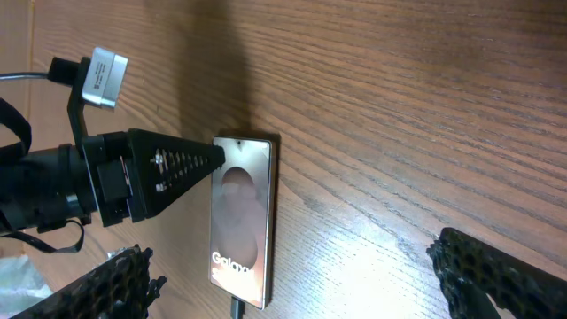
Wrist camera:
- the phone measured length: 16 centimeters
